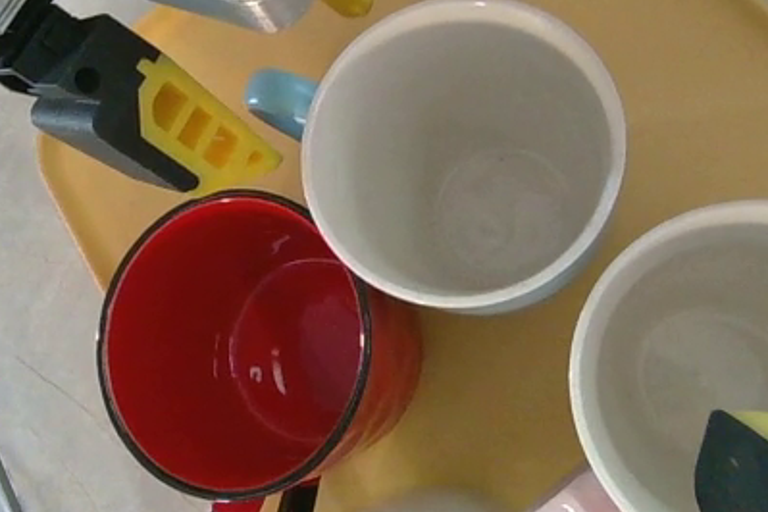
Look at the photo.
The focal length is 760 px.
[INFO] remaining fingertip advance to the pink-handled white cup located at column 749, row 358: 12.3 centimetres
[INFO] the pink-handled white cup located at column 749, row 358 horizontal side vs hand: right
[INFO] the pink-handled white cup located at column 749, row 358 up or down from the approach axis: down
